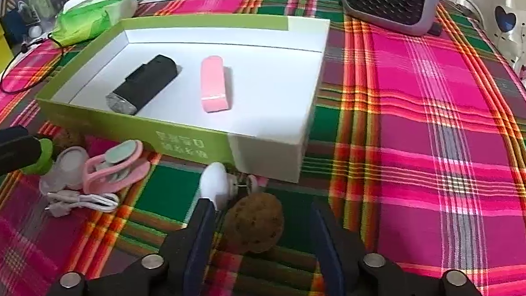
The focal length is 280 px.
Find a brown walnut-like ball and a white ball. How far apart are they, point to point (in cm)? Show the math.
Brown walnut-like ball: at (255, 225), depth ≈ 12.5 cm
White ball: at (215, 183), depth ≈ 14.3 cm
Difference in the image plane ≈ 2.6 cm
Depth difference = 14.3 − 12.5 = 1.8 cm
Straight-line distance = √(difference in the image plane² + depth difference²) = √(2.6² + 1.8²) = 3.2 cm
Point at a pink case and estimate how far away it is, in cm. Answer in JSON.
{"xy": [215, 84], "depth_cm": 20.1}
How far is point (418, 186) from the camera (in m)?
0.152
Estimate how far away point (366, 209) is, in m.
0.147
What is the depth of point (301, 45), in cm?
25.6
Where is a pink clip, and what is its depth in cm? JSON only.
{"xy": [114, 170], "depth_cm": 15.9}
